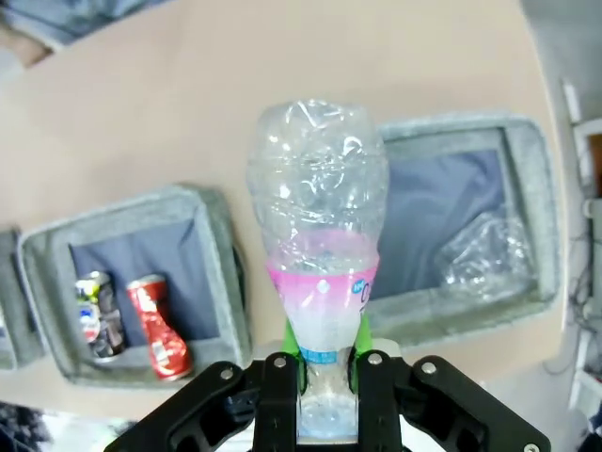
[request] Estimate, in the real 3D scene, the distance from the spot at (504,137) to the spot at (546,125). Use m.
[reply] roughly 0.101 m
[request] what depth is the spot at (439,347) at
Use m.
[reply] roughly 0.414 m
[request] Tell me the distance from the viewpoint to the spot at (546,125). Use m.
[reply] roughly 0.369 m
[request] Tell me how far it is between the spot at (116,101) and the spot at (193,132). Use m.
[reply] roughly 0.131 m
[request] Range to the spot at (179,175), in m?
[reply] roughly 0.405 m
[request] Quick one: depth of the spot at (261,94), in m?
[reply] roughly 0.389 m
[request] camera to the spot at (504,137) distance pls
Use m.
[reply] roughly 0.351 m
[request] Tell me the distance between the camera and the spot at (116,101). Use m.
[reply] roughly 0.398 m
